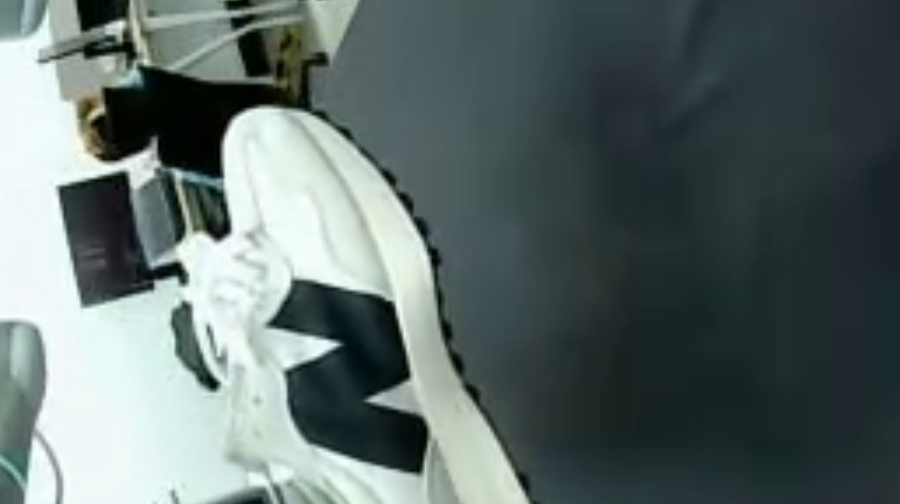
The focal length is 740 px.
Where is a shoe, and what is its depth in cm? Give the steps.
Pixel: (316, 299)
Edge pixels: (229, 416), (443, 328)
Size in pixels = sqrt((443 - 229)^2 + (416 - 328)^2) = 231 px
True size: about 11.6 cm
Depth = focal length * true size / size in pixels = 740 * 11.6 / 231 = 37.2 cm
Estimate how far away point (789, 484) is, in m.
0.454
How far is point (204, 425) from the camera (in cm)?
329.0
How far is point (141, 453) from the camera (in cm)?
317.1
